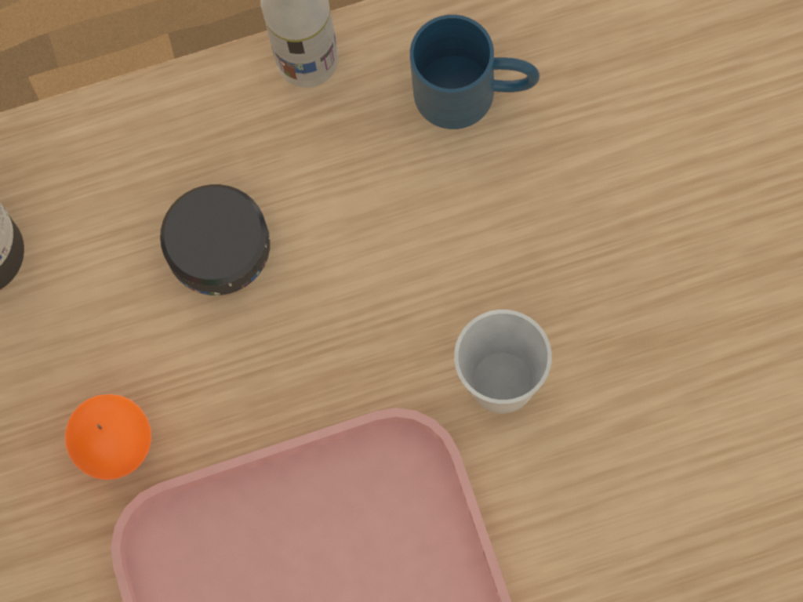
**Question:** Is the can's width bigger than 0.6ft? (yes/no)
**Answer:** no

**Question:** Kindly provide the distance between the cup at x=503, y=359 and the can at x=215, y=239. I need it in feet.
**Answer:** approx. 0.8ft

**Question:** the depth at the mug at x=458, y=66 (feet)?
**Answer:** approx. 5.3ft

**Question:** Say the depth of the can. I need it in feet.
**Answer:** approx. 5.1ft

